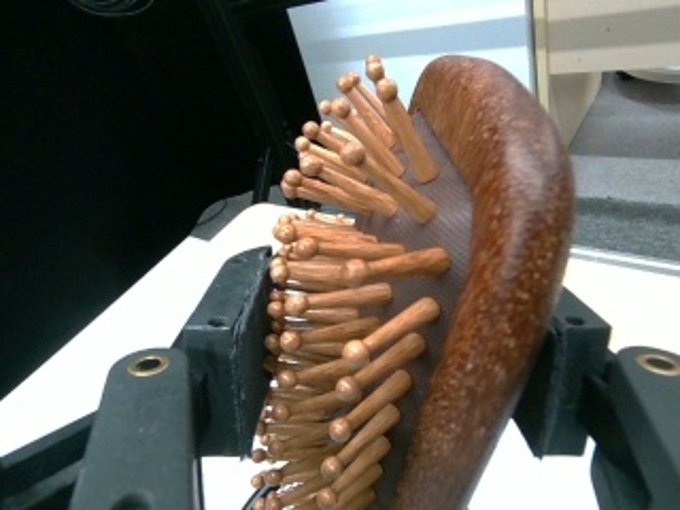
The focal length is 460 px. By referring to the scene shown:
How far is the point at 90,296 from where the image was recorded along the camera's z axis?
4.162 feet

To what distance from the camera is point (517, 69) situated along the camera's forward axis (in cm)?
119.8

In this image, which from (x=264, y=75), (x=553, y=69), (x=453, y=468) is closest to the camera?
(x=453, y=468)

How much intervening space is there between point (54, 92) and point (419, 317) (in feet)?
4.235

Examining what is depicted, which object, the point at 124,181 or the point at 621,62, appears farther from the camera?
the point at 124,181

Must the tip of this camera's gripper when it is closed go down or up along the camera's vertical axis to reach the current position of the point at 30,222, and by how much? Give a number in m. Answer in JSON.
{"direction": "up", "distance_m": 0.089}

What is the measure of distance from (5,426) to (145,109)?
108.1cm

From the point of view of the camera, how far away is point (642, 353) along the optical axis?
0.241ft

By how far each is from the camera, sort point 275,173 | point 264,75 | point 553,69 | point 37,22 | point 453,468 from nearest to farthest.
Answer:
point 453,468
point 37,22
point 553,69
point 264,75
point 275,173

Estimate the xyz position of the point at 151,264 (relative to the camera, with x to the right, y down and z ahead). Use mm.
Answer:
(-578, 30, 1408)

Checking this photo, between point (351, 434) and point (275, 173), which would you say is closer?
point (351, 434)

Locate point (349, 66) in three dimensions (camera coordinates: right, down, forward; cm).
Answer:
(3.0, -60.3, 147.7)

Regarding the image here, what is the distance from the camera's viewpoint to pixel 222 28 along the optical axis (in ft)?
4.020

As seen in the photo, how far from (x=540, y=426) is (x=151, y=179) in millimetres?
1411

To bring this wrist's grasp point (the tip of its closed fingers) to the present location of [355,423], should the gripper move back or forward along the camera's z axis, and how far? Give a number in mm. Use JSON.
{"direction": "back", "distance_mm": 30}

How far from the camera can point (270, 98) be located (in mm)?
1373

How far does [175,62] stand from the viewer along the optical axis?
129.7 cm

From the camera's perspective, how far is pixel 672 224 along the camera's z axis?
1.130 metres

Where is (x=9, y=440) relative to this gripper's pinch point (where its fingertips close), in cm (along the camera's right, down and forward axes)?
(-27.5, 14.2, 25.4)

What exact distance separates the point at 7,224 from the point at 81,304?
0.951 feet

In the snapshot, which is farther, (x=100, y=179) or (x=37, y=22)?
(x=100, y=179)

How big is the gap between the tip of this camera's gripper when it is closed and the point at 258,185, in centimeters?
144.7

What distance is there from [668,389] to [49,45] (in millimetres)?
1337

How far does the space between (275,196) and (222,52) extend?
18.80 inches

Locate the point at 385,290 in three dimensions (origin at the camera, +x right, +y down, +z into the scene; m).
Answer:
(0.008, 0.007, 0.086)

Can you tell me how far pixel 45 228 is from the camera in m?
1.137

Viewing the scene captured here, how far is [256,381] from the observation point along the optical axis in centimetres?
8.4
